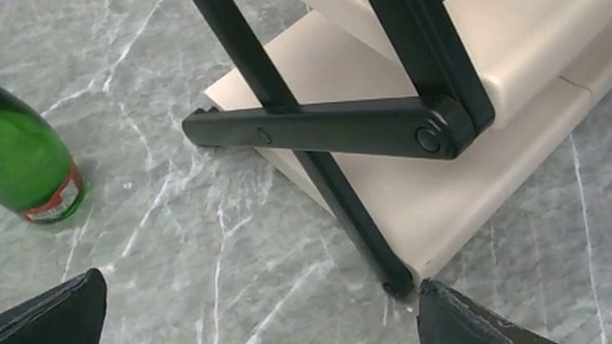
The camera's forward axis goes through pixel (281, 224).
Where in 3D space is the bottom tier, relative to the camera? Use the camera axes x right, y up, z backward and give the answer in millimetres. (112, 14, -420)
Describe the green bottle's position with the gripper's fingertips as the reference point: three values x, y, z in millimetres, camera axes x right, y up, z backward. (-185, 73, -221)
